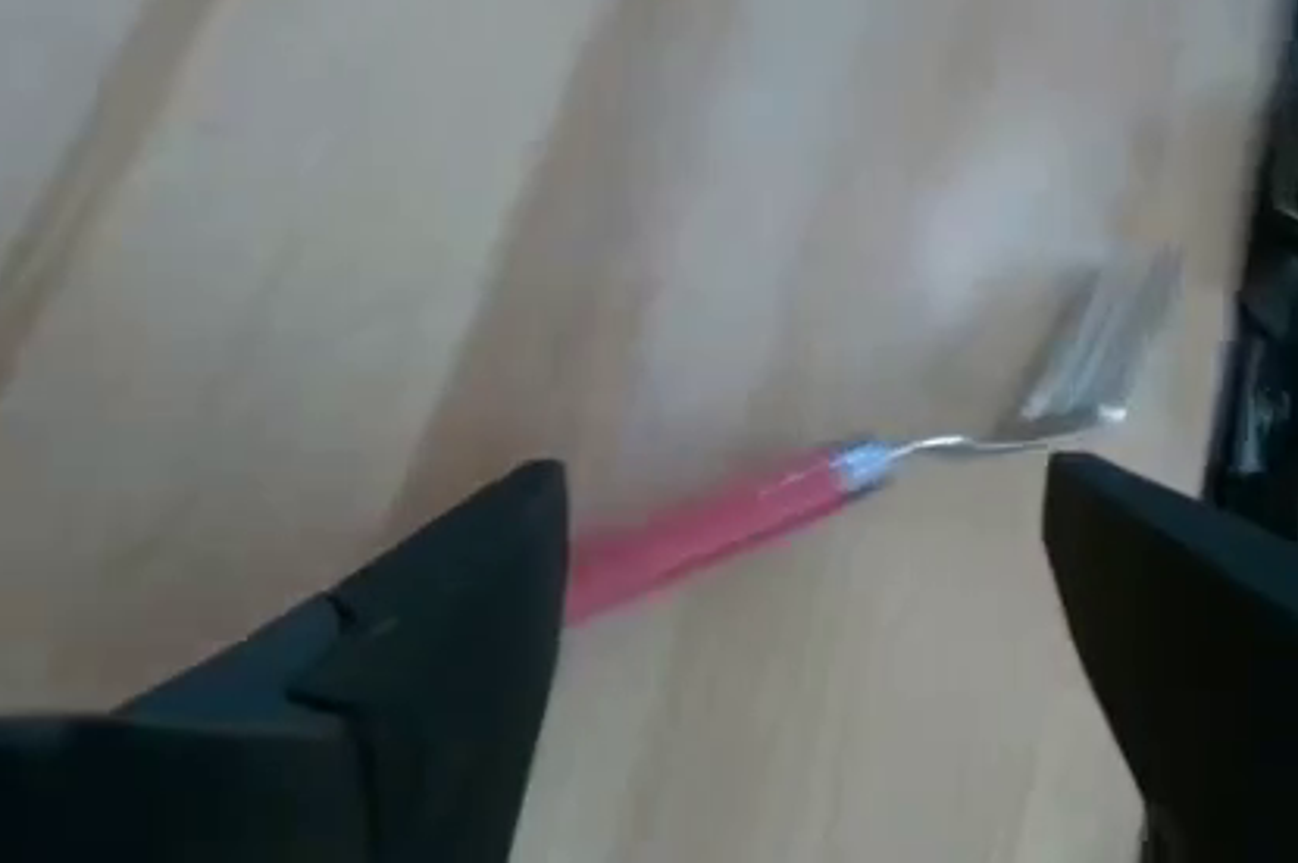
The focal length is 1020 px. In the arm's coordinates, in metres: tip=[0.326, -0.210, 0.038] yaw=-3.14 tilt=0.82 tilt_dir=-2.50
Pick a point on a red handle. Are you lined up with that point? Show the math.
Red handle: pixel (699, 529)
Going straight down, the gripper lands at: (569, 479)
Offset right in the picture ~ 0.019 m
Offset up in the picture ~ -0.007 m
Picture right, in the arm's axes = (cos(yaw), sin(yaw)) = (cos(-3.14), sin(-3.14)) = (-1.000, -0.002)
Picture up, in the arm's axes = (-sin(yaw), cos(yaw)) = (0.002, -1.000)
Move = offset right * picture right + offset up * picture up = 0.019 * (-1.000, -0.002) + (-0.007) * (0.002, -1.000) = (-0.019, 0.007) m
Goal = tip + move = (0.326, -0.210) + (-0.019, 0.007) = (0.307, -0.203) m
Distance to move = sqrt((-0.019)**2 + 0.007**2) = 0.02025 m
Lined up (within 0.02 m)? 0.02025 >= 0.02, so no
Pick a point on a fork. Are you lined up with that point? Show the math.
Fork: pixel (949, 448)
Going straight down, the gripper lands at: (569, 479)
Offset right in the picture ~ 0.086 m
Offset up in the picture ~ 0.003 m
Picture right, in the arm's axes = (cos(yaw), sin(yaw)) = (cos(-3.14), sin(-3.14)) = (-1.000, -0.002)
Picture up, in the arm's axes = (-sin(yaw), cos(yaw)) = (0.002, -1.000)
Move = offset right * picture right + offset up * picture up = 0.086 * (-1.000, -0.002) + 0.003 * (0.002, -1.000) = (-0.086, -0.003) m
Goal = tip + move = (0.326, -0.210) + (-0.086, -0.003) = (0.240, -0.213) m
Distance to move = sqrt((-0.086)**2 + (-0.003)**2) = 0.086 m
Lined up (within 0.02 m)? 0.086 >= 0.02, so no
